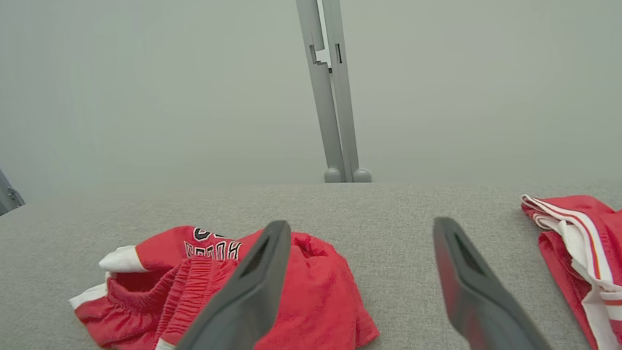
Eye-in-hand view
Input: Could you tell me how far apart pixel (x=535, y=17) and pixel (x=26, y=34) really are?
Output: 106.5 cm.
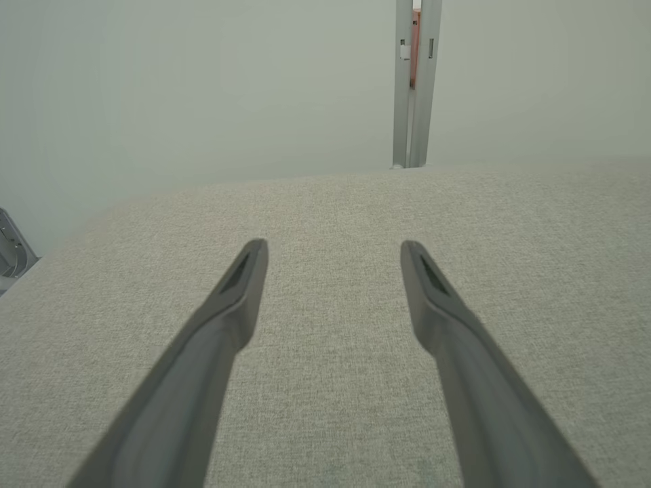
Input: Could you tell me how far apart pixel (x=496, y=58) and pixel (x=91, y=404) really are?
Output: 80.6 cm.
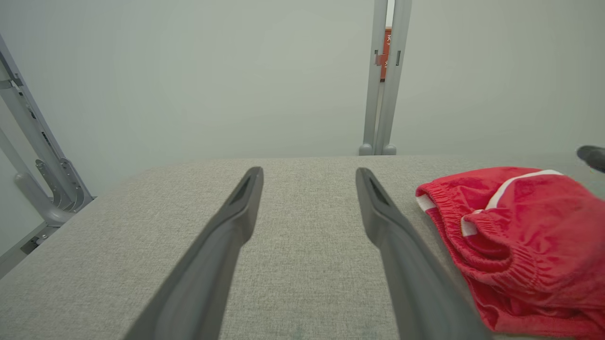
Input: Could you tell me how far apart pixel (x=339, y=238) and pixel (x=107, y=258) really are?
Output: 23.7 cm.
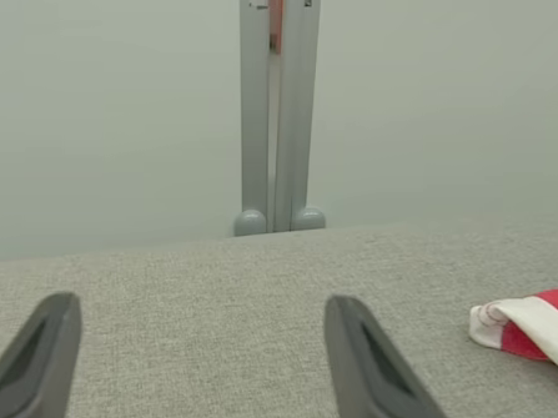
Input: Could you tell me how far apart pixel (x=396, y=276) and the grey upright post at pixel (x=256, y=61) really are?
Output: 38.3 cm.
